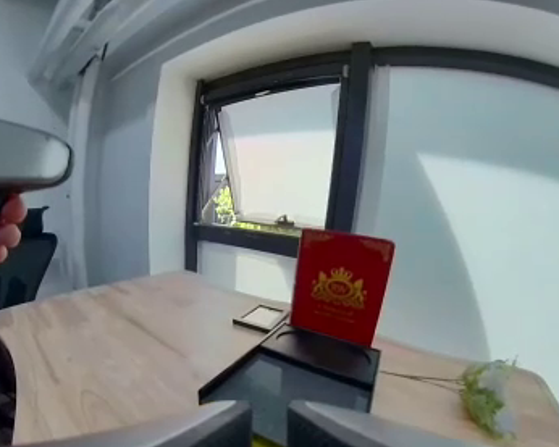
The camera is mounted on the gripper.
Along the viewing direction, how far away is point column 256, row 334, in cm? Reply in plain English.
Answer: 54.7cm, roughly.
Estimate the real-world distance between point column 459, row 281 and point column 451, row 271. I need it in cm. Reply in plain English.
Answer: About 5.2cm apart.
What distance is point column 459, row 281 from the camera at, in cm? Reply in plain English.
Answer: About 84.7cm.
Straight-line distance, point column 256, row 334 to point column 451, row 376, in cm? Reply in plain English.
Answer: 46.8cm
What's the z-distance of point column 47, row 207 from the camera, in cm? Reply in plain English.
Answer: It's 101.6cm away.
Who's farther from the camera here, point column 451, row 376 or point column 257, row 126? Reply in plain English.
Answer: Point column 257, row 126 is further.
